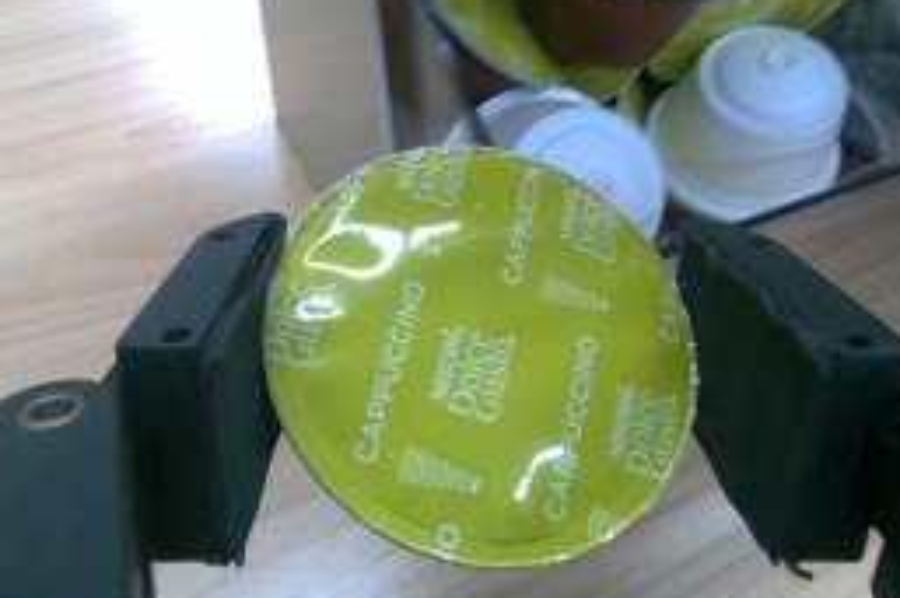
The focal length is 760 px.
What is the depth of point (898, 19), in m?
0.21
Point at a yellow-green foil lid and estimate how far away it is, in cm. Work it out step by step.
Position in the image: (481, 365)
Edge pixels: (267, 356), (691, 356)
Apparent span = 691 − 267 = 424 px
Physical span ≈ 4.7 cm
Depth = focal length × physical span ÷ apparent span = 760 × 4.7 ÷ 424 = 8.4 cm
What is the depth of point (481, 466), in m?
0.08
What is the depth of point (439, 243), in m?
0.09
